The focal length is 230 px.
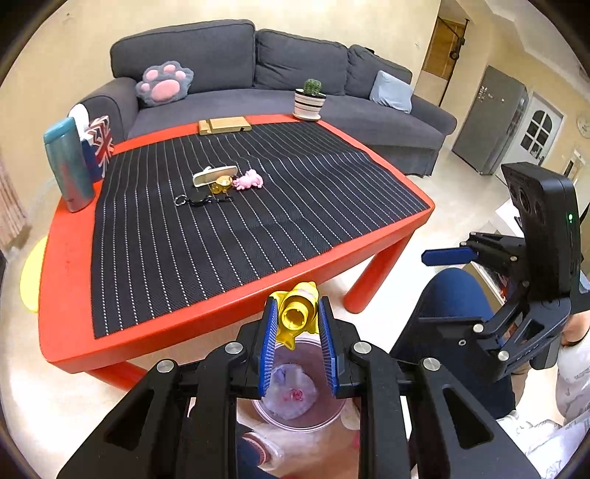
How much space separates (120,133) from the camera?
0.497 m

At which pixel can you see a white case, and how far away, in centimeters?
(214, 175), 32.5 centimeters

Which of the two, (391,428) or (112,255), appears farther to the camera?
(112,255)

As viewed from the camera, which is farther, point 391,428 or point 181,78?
point 181,78

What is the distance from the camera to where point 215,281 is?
0.740 ft

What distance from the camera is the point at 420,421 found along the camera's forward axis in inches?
1.94

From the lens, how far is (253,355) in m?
0.076

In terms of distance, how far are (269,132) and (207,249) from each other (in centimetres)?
38.1

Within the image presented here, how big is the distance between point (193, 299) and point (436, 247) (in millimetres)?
1228

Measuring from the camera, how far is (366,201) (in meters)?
0.373

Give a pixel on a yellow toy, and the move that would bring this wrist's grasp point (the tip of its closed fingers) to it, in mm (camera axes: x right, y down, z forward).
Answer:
(297, 313), offset (0, 1, -7)

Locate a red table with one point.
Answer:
(62, 294)

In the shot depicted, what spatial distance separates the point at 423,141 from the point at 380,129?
20.17 inches

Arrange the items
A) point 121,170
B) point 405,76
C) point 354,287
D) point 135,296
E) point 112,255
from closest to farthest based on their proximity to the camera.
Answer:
point 135,296, point 112,255, point 121,170, point 354,287, point 405,76

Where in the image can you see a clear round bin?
(325, 420)

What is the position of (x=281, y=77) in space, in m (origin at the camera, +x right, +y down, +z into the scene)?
(-0.091, -0.992, 1.028)

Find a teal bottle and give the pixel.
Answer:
[68,165]

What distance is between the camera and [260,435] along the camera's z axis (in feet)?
1.390

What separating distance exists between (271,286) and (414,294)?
0.816 metres

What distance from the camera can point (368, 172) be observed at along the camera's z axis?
0.446 m

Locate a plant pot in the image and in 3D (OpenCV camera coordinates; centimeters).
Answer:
[309, 103], at (3.6, -42.4, 56.0)

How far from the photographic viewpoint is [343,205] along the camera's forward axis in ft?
1.150

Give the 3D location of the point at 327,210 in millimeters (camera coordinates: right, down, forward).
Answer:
(45, -58, 334)
